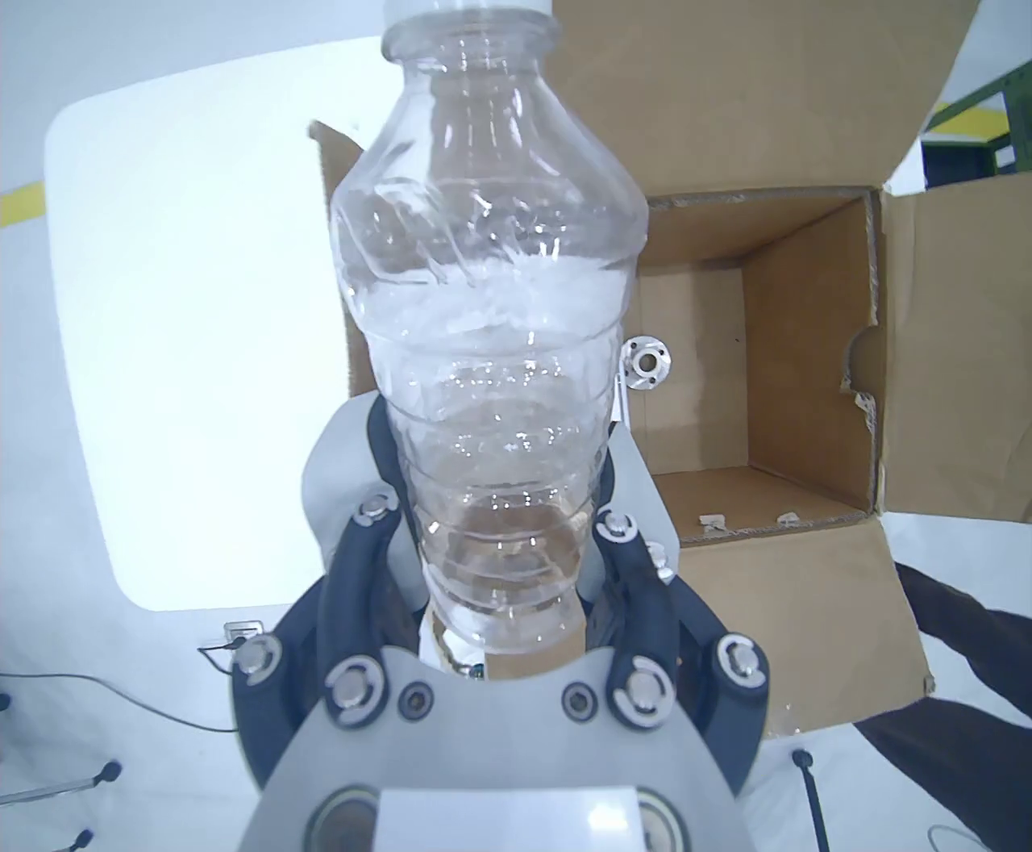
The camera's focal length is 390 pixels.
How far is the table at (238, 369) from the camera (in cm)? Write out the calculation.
Physical size ≈ 59.6 cm
Opposite edges: (218, 65), (255, 605)
Apparent size = √((255 - 218)² + (605 - 65)²) = 541 px
Depth = focal length × physical size / apparent size = 390 × 59.6 / 541 = 43.0 cm
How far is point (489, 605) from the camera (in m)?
0.111
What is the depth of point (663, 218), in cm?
27.1
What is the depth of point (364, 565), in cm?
7.8
